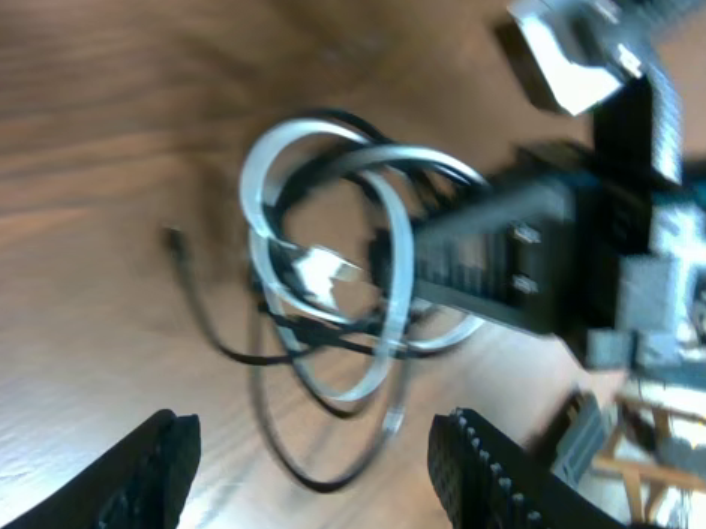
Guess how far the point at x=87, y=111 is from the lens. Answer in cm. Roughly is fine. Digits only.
26
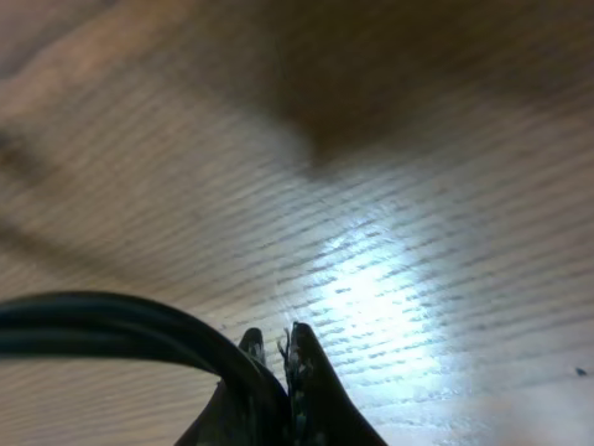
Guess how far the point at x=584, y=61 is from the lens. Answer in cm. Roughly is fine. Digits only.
11
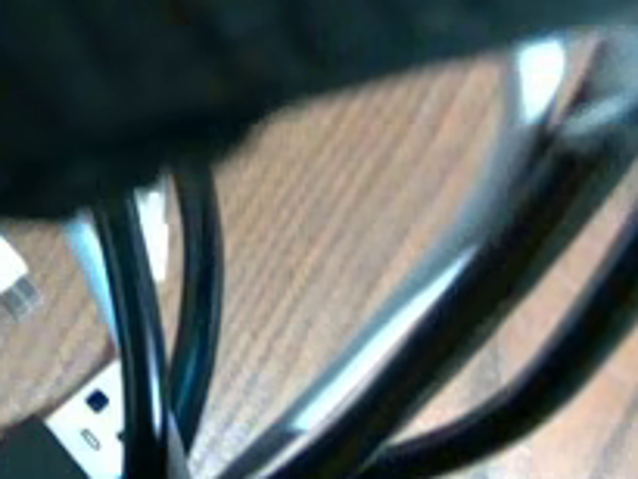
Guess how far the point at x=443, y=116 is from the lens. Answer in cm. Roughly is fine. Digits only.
30
